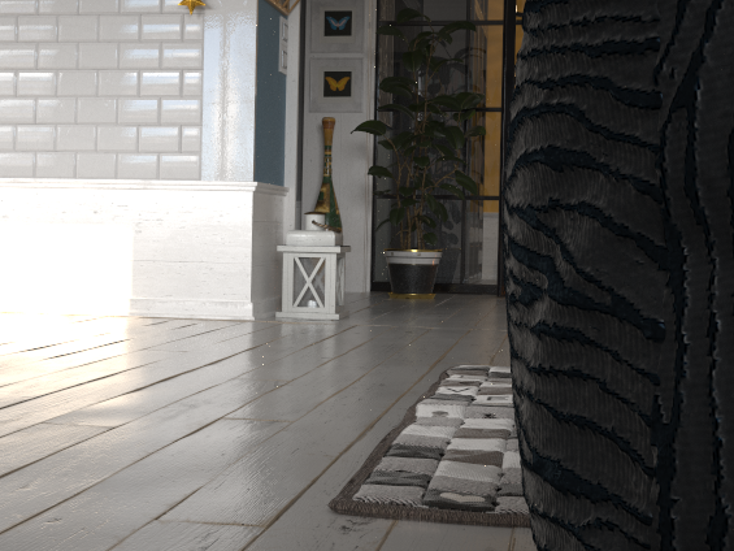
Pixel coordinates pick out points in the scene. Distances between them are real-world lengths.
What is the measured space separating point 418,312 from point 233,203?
3.98 ft

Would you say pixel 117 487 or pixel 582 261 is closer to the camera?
pixel 582 261

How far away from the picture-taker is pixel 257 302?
5031mm

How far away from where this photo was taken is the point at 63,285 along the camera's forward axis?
201 inches

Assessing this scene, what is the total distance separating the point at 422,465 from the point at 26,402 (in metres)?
1.09

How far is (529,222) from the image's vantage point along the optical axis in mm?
511

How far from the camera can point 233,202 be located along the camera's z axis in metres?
4.96

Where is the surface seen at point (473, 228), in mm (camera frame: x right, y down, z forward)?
(702, -314, 7566)

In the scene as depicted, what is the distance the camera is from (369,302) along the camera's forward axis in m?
6.42

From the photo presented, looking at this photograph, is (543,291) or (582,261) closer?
(582,261)

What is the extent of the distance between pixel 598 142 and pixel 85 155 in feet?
15.7

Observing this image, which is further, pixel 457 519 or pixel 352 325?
pixel 352 325

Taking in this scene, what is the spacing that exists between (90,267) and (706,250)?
485cm

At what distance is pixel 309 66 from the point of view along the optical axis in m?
7.56

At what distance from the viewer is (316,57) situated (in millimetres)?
7538

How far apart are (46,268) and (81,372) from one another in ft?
7.16

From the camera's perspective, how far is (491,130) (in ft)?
24.7

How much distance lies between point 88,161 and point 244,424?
3.01m

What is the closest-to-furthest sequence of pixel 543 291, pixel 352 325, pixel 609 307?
pixel 609 307
pixel 543 291
pixel 352 325

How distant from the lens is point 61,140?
5053mm

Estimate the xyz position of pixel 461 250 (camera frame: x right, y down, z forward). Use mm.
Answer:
(626, -168, 7577)

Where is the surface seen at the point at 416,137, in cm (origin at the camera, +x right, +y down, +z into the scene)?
(30, -83, 687)

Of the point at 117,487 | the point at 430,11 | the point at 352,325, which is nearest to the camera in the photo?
the point at 117,487
